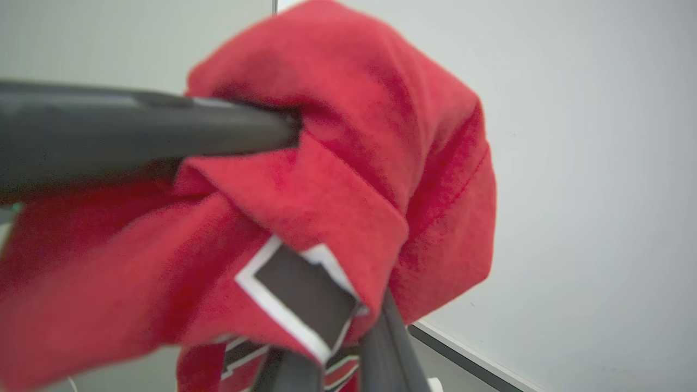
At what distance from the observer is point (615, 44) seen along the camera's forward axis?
1.320 ft

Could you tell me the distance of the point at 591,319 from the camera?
510mm

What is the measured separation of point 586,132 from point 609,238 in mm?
202

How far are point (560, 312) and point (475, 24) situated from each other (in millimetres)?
637

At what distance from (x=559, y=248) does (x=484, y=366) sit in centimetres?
29.7

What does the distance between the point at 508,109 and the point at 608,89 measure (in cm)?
16.0

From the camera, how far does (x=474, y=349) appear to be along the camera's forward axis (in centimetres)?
60.1

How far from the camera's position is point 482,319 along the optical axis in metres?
0.585

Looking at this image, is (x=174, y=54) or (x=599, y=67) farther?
(x=174, y=54)

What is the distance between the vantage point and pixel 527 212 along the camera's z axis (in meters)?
0.553

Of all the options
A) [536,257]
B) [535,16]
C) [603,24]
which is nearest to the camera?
[603,24]

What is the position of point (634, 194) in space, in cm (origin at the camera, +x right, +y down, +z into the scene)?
(49.7, -3.8, 42.9)

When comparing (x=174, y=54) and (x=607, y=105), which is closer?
(x=607, y=105)

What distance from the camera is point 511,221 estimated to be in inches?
22.79

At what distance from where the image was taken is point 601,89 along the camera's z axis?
429mm

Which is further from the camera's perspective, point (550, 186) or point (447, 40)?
point (447, 40)

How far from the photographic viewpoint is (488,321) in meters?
0.582

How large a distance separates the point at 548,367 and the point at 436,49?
2.453ft

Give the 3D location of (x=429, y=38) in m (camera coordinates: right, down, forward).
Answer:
(0.194, -0.417, 0.611)

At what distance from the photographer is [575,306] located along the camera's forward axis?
0.525 m

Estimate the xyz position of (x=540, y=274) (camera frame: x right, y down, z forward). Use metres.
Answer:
(0.417, 0.125, 0.559)

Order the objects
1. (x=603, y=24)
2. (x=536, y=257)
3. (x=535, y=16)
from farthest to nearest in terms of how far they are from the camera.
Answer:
(x=536, y=257) > (x=535, y=16) > (x=603, y=24)

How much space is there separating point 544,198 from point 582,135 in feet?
0.428
